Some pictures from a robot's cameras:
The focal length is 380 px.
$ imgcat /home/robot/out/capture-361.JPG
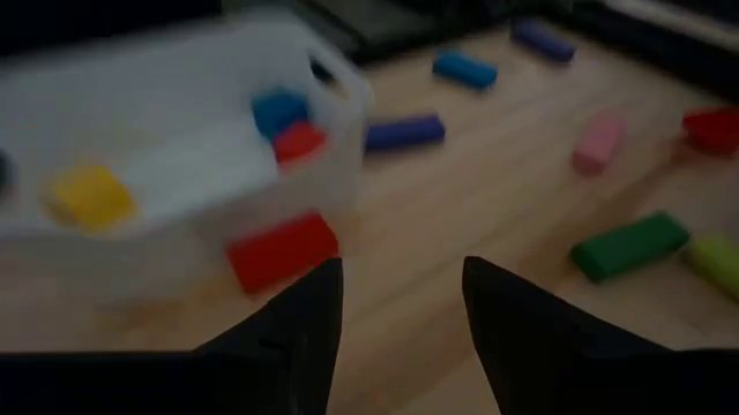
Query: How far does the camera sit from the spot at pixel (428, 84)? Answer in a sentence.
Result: The spot at pixel (428, 84) lies at roughly 14.8 inches from the camera.
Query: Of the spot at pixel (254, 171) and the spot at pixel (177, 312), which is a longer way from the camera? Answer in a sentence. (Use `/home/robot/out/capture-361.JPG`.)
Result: Given the spot at pixel (254, 171) and the spot at pixel (177, 312), the farther one from the lens is the spot at pixel (254, 171).
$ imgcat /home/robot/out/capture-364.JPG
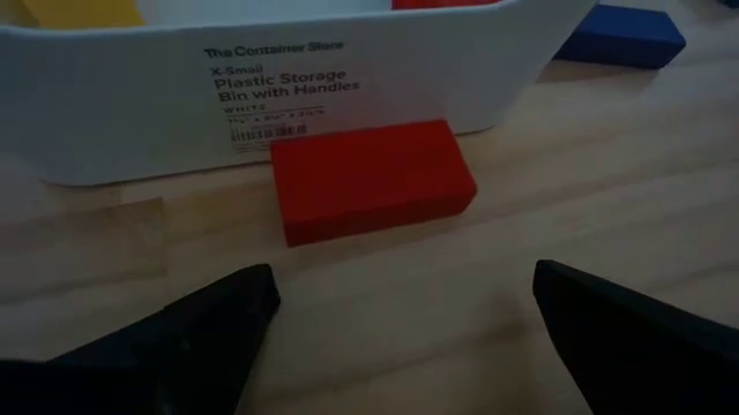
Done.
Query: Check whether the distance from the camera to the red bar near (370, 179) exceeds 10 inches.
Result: No
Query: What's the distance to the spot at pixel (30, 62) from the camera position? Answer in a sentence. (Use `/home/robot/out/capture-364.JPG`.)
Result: The distance between the camera and the spot at pixel (30, 62) comes out to 2.9 inches.
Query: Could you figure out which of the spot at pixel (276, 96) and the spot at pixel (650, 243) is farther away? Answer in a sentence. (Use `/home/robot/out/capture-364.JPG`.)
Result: Between the spot at pixel (276, 96) and the spot at pixel (650, 243), the one lying at greater depth is the spot at pixel (650, 243).
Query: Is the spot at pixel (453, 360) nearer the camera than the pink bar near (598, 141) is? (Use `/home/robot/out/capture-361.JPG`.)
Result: Yes
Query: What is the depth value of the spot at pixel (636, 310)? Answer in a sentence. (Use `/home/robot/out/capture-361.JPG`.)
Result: The picture puts the spot at pixel (636, 310) at a depth of 8.6 inches.
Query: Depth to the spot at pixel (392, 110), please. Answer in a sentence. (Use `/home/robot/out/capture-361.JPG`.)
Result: The spot at pixel (392, 110) sits 13.6 inches from the camera.
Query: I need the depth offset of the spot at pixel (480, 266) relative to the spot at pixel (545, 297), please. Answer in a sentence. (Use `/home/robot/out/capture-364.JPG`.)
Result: The offset in depth of the spot at pixel (480, 266) relative to the spot at pixel (545, 297) is 0.9 inches.
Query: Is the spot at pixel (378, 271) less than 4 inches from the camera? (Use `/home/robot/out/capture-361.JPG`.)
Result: No
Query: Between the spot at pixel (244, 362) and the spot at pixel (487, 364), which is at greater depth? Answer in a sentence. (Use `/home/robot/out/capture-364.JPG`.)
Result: Comparing the spot at pixel (487, 364) and the spot at pixel (244, 362), the more distant object is the spot at pixel (487, 364).
